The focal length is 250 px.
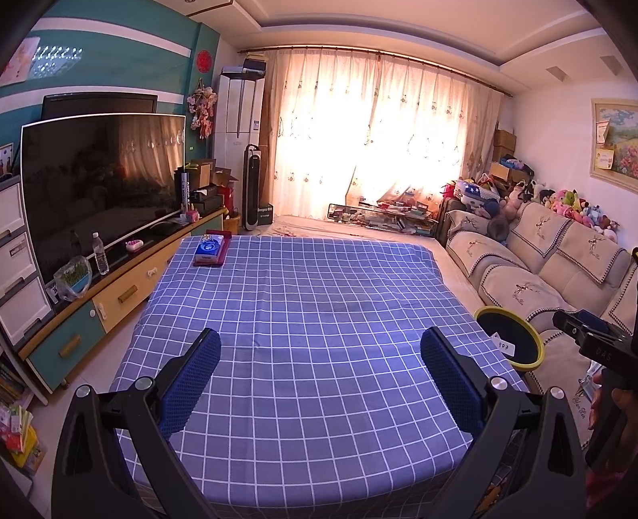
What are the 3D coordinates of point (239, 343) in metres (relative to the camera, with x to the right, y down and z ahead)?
(-0.110, 0.115, 0.316)

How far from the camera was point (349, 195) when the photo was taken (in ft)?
9.459

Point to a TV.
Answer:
(98, 180)

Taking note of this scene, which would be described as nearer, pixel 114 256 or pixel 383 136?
pixel 114 256

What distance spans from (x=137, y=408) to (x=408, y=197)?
304.0 centimetres

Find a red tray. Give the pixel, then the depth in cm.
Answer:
[225, 248], 54.0 cm

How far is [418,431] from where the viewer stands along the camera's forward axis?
0.213 m

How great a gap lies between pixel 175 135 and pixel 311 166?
63.90 inches

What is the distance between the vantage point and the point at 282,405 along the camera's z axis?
0.239m

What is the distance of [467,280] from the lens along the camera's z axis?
1661 mm

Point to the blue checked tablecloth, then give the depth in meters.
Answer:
[303,304], 0.414 meters

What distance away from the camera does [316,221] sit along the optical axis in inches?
105.47

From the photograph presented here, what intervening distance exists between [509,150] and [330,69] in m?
2.357

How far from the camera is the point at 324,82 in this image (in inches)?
91.83

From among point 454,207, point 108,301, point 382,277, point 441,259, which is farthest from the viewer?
point 454,207

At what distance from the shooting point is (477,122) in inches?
86.85

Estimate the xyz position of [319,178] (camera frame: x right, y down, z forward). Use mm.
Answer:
(3, -958, 2823)

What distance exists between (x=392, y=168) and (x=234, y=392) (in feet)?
9.455

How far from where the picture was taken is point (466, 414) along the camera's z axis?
6.0 cm

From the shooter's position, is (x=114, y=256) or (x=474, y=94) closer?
(x=114, y=256)
